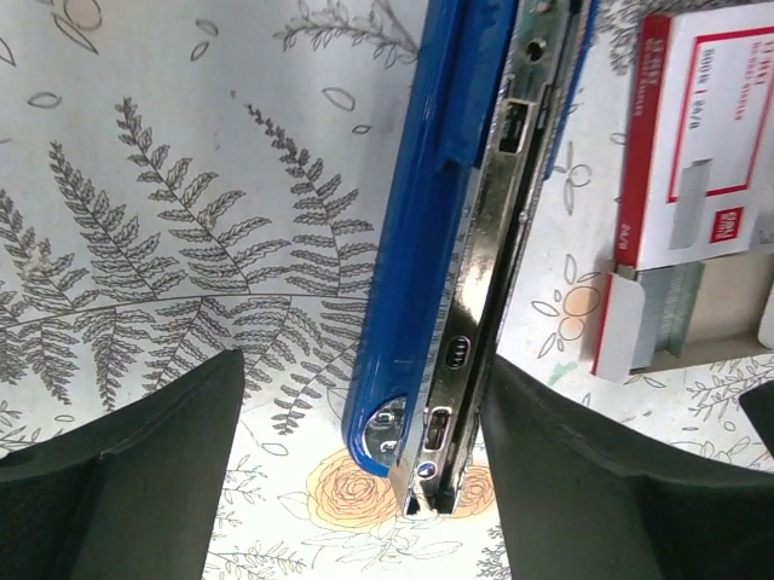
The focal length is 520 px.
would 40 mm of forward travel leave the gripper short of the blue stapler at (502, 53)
No.

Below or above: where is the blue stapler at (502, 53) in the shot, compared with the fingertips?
Above.

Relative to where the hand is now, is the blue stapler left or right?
right

